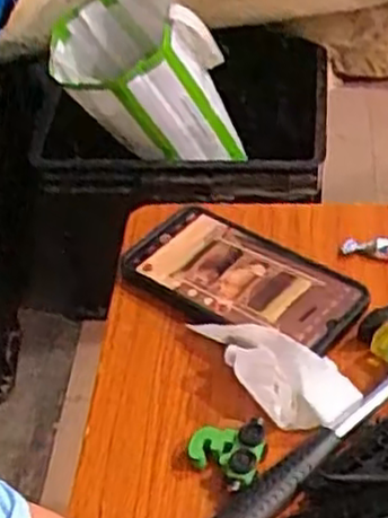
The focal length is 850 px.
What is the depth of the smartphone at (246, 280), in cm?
56.1
